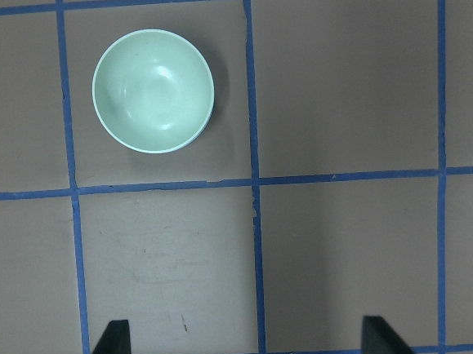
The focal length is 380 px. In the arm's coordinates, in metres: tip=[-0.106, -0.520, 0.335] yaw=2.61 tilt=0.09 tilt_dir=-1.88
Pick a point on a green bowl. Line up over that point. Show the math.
Green bowl: pixel (152, 85)
Going straight down, the gripper lands at: (230, 226)
Error right in the picture ~ -0.096 m
Error up in the picture ~ 0.185 m
Picture right, in the arm's axes = (cos(yaw), sin(yaw)) = (cos(2.61), sin(2.61)) = (-0.862, 0.507)
Picture up, in the arm's axes = (-sin(yaw), cos(yaw)) = (-0.507, -0.862)
Move = error right * picture right + error up * picture up = -0.096 * (-0.862, 0.507) + 0.185 * (-0.507, -0.862) = (-0.011, -0.208) m
New position = tip + move = (-0.106, -0.520) + (-0.011, -0.208) = (-0.117, -0.728) m
Distance to move = sqrt((-0.011)**2 + (-0.208)**2) = 0.208 m
Lined up before moving (within 0.02 m)? 0.208 >= 0.02, so no
